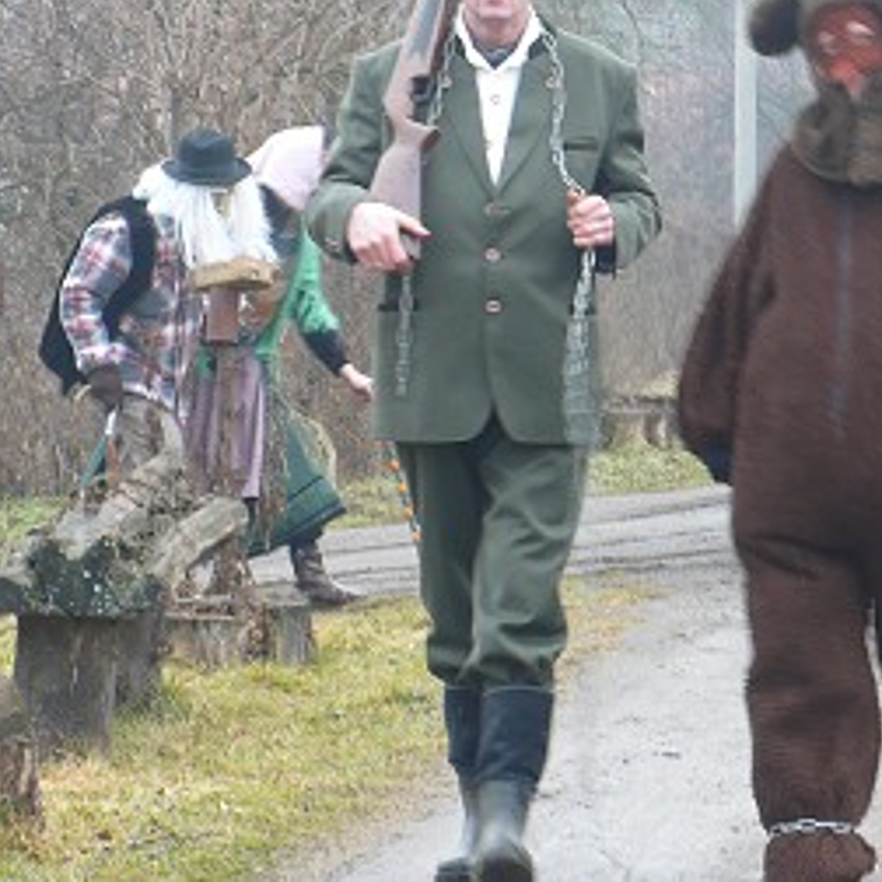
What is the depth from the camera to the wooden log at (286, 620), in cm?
1023.4
